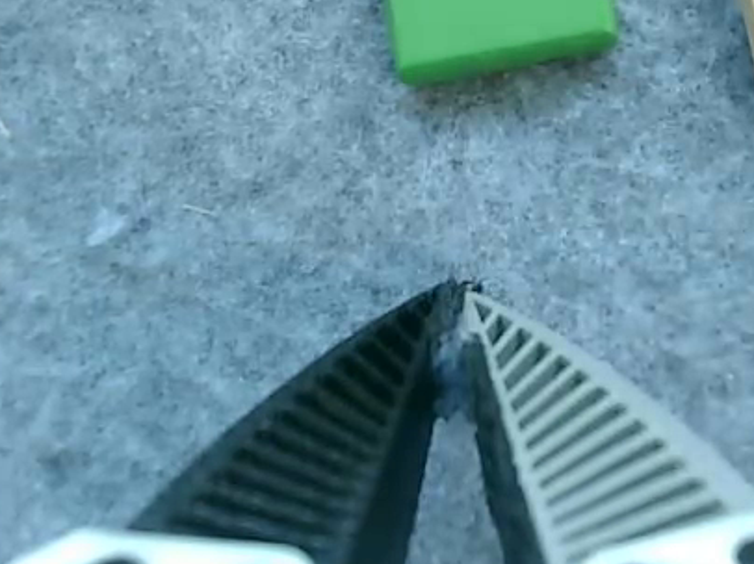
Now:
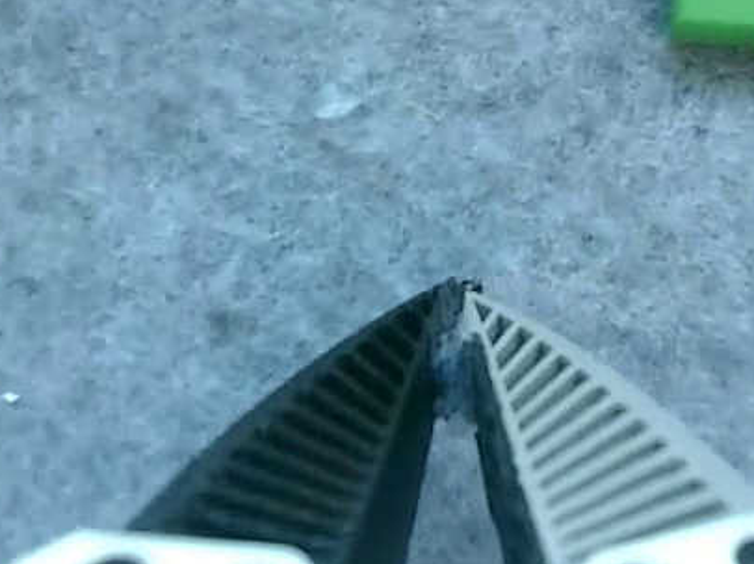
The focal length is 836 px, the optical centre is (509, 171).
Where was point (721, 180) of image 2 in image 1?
[487, 204]
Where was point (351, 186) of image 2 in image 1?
[149, 300]
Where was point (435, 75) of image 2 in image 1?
[204, 173]
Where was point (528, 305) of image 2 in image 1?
hidden
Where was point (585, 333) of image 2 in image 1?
hidden
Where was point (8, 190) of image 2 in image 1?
out of view
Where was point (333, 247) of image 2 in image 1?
[145, 362]
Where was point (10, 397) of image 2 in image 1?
out of view
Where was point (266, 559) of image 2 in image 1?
on the gripper
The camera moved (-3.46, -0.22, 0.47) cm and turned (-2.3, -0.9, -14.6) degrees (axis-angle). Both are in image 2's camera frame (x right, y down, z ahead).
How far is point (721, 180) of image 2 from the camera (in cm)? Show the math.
In image 1: (487, 204)
Lens distortion: small
Corrected for the turn = (487, 204) rotated by (2.3, 0.9, 14.6) degrees = (497, 166)
Shift in x = 497 - 721 = -224 px
Pixels from centre = 497 - 509 = -12 px
Depth = (focal length * move right - pixels from centre * move ahead) / shift = (836 * (-3.46) - (-12) * 0.47) / (-224) = (-2892.56 - (-5.64)) / (-224) = -2886.92 / (-224) = 12.9 cm
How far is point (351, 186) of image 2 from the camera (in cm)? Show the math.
In image 1: (149, 300)
Lens distortion: small
Corrected for the turn = (149, 300) rotated by (2.3, 0.9, 14.6) degrees = (149, 173)
Shift in x = 149 - 351 = -202 px
Pixels from centre = 149 - 509 = -360 px
Depth = (focal length * move right - pixels from centre * move ahead) / shift = (836 * (-3.46) - (-360) * 0.47) / (-202) = (-2892.56 - (-169.2)) / (-202) = -2723.36 / (-202) = 13.5 cm
